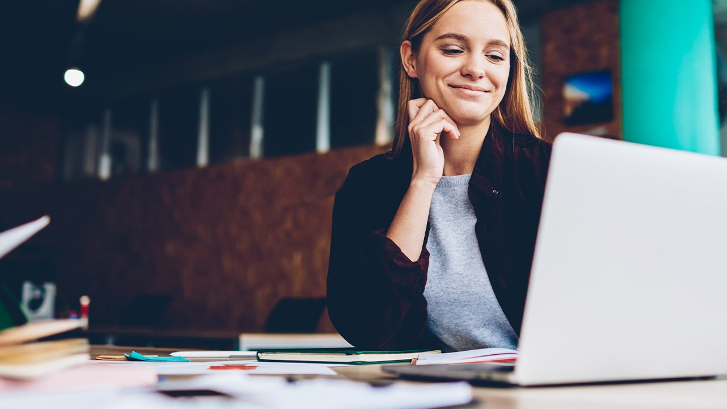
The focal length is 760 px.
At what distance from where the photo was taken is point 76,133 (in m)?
10.1

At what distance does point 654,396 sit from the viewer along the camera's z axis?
0.74 m

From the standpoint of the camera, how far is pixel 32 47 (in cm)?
827

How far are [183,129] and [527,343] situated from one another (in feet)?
27.9

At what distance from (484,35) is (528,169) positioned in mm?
293

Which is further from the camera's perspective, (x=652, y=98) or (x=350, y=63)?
(x=350, y=63)

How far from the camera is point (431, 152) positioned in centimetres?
144

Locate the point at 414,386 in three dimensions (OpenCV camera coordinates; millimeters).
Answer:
(42, 149, 627)

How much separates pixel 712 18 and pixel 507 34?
4720 mm

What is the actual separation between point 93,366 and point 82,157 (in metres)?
9.97

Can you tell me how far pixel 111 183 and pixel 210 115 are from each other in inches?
61.3

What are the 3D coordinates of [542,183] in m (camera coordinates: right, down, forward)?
(0.36, -0.04, 1.52)

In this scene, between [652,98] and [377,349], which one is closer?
[377,349]

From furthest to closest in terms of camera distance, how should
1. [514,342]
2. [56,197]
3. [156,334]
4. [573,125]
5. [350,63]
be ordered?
[56,197] > [350,63] > [573,125] > [156,334] > [514,342]

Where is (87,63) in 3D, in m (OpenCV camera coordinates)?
(-3.15, -1.61, 8.81)

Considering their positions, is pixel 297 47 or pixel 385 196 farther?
pixel 297 47

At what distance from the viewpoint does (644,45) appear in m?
5.27

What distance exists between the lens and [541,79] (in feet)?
19.6

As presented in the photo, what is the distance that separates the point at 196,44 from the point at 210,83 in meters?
0.49

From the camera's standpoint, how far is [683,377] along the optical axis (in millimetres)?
919

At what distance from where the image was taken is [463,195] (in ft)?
5.09

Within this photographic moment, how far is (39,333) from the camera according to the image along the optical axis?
624mm

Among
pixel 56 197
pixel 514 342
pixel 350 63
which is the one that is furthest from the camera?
pixel 56 197
